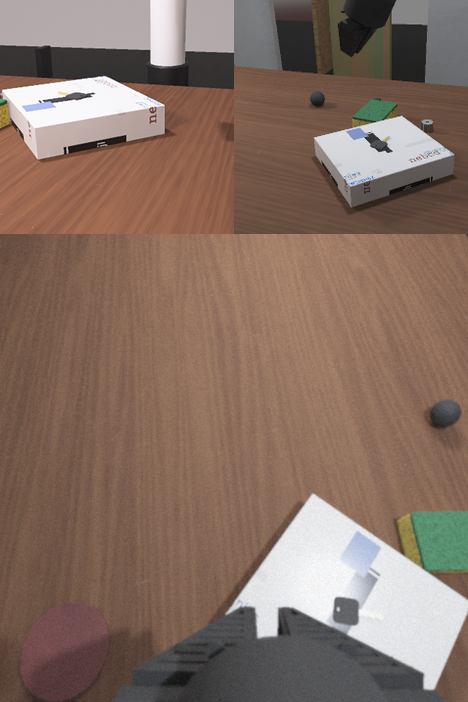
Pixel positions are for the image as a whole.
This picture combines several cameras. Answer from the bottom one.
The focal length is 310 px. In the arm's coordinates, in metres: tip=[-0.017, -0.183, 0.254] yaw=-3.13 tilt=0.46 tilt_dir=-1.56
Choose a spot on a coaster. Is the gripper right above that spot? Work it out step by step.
Coaster: at (64, 651)
Where the gripper would land: (252, 613)
Gap right in the picture: about -0.200 m
Gap up in the picture: about -0.039 m
Picture right, in the arm's axes = (cos(yaw), sin(yaw)) = (cos(-3.13), sin(-3.13)) = (-1.000, -0.012)
Picture up, in the arm's axes = (-sin(yaw), cos(yaw)) = (0.012, -1.000)
Move = gap right * picture right + gap up * picture up = -0.200 * (-1.000, -0.012) + (-0.039) * (0.012, -1.000) = (0.200, 0.041) m
Goal = tip + move = (-0.017, -0.183) + (0.200, 0.041) = (0.183, -0.142) m
Distance to move = sqrt(0.200^2 + 0.041^2) = 0.204 m
Lined up (within 0.02 m)? 0.204 >= 0.02, so no
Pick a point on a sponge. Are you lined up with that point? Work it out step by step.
Sponge: at (456, 542)
Where the gripper would land: (252, 613)
Gap right in the picture: about 0.227 m
Gap up in the picture: about 0.074 m
Picture right, in the arm's axes = (cos(yaw), sin(yaw)) = (cos(-3.13), sin(-3.13)) = (-1.000, -0.012)
Picture up, in the arm's axes = (-sin(yaw), cos(yaw)) = (0.012, -1.000)
Move = gap right * picture right + gap up * picture up = 0.227 * (-1.000, -0.012) + 0.074 * (0.012, -1.000) = (-0.226, -0.077) m
Goal = tip + move = (-0.017, -0.183) + (-0.226, -0.077) = (-0.243, -0.260) m
Distance to move = sqrt((-0.226)^2 + (-0.077)^2) = 0.239 m
Lined up (within 0.02 m)? 0.239 >= 0.02, so no
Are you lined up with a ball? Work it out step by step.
Ball: at (446, 412)
Where the gripper would land: (252, 613)
Gap right in the picture: about 0.265 m
Gap up in the picture: about 0.251 m
Picture right, in the arm's axes = (cos(yaw), sin(yaw)) = (cos(-3.13), sin(-3.13)) = (-1.000, -0.012)
Picture up, in the arm's axes = (-sin(yaw), cos(yaw)) = (0.012, -1.000)
Move = gap right * picture right + gap up * picture up = 0.265 * (-1.000, -0.012) + 0.251 * (0.012, -1.000) = (-0.262, -0.254) m
Goal = tip + move = (-0.017, -0.183) + (-0.262, -0.254) = (-0.279, -0.437) m
Distance to move = sqrt((-0.262)^2 + (-0.254)^2) = 0.365 m
Lined up (within 0.02 m)? 0.365 >= 0.02, so no
